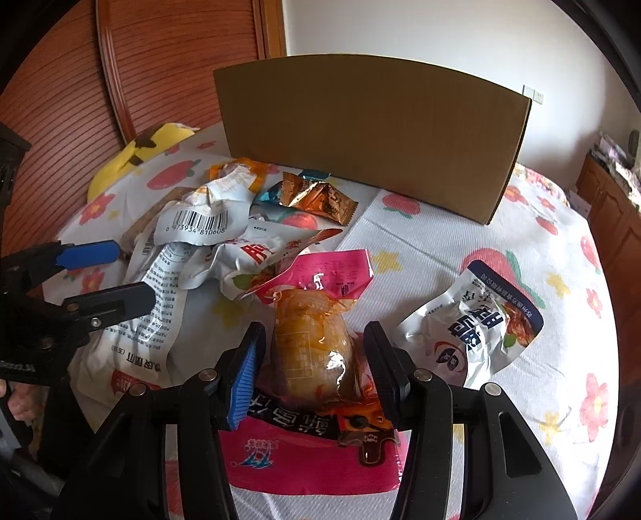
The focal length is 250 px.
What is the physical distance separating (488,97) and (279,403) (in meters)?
0.216

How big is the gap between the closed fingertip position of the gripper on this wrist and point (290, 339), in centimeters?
4.2

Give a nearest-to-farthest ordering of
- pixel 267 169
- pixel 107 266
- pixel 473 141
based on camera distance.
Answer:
pixel 473 141
pixel 107 266
pixel 267 169

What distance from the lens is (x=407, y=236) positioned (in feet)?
0.572

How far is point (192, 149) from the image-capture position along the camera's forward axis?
1.091 ft

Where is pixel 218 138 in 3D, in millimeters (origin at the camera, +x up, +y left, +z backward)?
(213, 161, -356)

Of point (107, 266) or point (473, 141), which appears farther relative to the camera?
point (107, 266)

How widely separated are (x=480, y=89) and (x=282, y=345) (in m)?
0.197

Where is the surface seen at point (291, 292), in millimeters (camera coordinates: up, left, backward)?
(-12, 10, -104)

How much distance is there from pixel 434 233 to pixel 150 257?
211mm

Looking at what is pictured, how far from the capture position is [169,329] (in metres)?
0.124

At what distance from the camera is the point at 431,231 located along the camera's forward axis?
178 mm

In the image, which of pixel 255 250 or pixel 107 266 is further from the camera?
pixel 107 266

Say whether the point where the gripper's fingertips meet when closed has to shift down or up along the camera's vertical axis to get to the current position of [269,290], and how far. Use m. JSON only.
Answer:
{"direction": "up", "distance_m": 0.025}

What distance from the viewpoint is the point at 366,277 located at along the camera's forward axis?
11.5 cm

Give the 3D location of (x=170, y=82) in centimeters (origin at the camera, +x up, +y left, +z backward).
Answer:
(61.0, 47.9, -54.5)

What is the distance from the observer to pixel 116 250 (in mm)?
156

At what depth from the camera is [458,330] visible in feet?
0.336

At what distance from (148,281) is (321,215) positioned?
0.435 feet

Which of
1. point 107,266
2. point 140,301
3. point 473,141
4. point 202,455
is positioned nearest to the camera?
point 202,455

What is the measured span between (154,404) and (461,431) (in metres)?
0.131

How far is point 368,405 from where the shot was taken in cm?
8.2

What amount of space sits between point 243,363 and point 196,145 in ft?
1.307

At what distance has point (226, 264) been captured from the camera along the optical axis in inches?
5.01

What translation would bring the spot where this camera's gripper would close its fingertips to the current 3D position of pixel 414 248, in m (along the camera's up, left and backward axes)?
(0.048, -0.070, -0.037)

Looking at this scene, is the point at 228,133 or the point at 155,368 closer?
the point at 155,368

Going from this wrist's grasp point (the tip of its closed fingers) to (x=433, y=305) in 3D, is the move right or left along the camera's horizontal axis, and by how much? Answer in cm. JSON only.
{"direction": "right", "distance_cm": 6.5}
